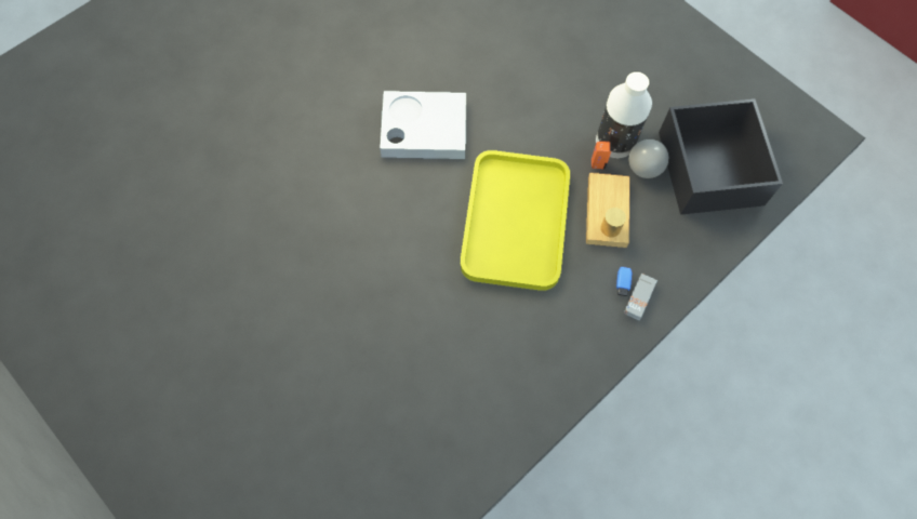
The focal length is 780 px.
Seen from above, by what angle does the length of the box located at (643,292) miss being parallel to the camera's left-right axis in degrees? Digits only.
63

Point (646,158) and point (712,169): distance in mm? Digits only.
121

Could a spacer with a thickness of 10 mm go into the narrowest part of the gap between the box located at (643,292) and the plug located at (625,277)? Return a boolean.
False

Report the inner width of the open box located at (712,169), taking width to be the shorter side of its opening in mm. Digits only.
119

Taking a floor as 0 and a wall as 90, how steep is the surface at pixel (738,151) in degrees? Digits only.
0

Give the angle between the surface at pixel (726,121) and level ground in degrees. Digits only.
89

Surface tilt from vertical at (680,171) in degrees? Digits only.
0

